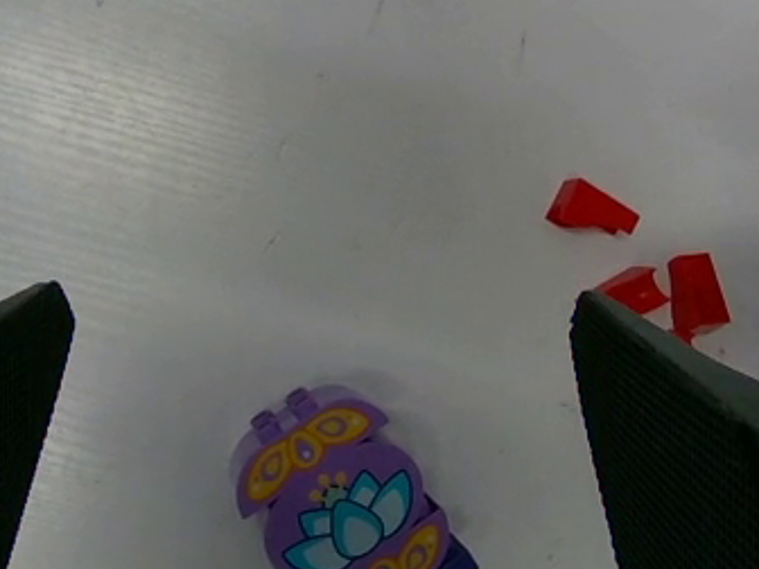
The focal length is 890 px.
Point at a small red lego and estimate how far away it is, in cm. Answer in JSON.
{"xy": [583, 208], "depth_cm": 36.7}
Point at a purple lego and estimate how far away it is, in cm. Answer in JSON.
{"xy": [367, 552], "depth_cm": 32.4}
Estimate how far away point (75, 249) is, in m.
0.338
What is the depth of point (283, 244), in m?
0.354
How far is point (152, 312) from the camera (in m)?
0.343
